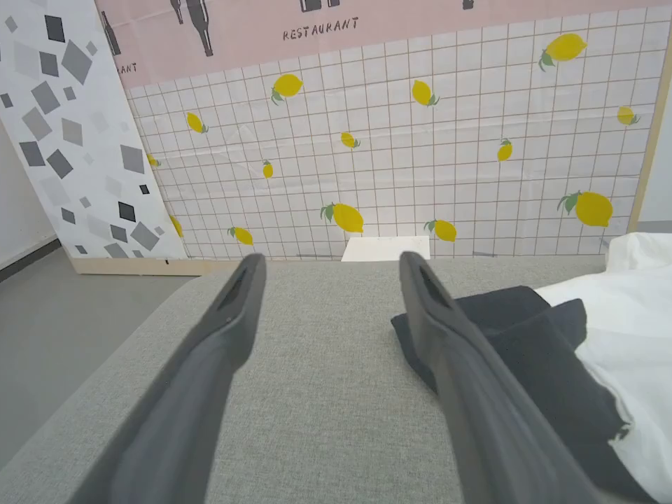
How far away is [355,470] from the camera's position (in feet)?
0.688

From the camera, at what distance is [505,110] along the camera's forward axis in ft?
2.532

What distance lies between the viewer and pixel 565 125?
0.763 meters

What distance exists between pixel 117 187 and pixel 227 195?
15.47 inches

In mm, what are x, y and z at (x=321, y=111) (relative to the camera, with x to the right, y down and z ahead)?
(-38, -352, 847)

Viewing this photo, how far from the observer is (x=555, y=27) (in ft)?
2.224

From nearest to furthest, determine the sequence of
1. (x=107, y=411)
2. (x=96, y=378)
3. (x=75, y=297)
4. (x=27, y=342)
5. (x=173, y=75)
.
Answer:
(x=107, y=411), (x=96, y=378), (x=173, y=75), (x=27, y=342), (x=75, y=297)

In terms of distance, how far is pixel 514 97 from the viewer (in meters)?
0.756

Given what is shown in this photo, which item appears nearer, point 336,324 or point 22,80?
point 336,324

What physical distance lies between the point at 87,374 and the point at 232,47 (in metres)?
0.912

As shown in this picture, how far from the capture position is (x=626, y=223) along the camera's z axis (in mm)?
839

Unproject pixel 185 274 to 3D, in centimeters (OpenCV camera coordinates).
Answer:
(-54.2, 8.1, 121.1)

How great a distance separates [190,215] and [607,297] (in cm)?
106.9

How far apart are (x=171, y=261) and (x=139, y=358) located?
94.6 cm

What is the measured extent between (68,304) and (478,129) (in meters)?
1.421

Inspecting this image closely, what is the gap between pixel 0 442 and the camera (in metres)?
0.706

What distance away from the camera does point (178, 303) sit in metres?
0.426

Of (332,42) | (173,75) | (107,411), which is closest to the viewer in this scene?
(107,411)

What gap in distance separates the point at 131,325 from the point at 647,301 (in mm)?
1152

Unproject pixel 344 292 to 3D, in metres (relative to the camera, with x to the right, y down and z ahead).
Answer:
(0.008, 0.045, 0.382)

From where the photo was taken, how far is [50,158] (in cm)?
106.8

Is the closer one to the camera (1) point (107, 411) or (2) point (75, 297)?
(1) point (107, 411)
